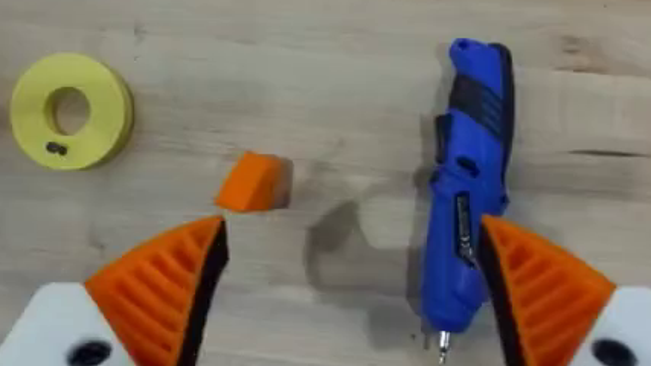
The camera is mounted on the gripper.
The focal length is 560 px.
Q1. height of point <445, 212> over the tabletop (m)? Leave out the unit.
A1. 0.038

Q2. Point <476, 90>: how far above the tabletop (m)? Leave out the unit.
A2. 0.035

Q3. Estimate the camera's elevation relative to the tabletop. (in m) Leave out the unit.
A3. 0.417

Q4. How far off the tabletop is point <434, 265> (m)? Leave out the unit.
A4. 0.036

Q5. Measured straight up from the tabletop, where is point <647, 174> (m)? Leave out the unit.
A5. 0.000

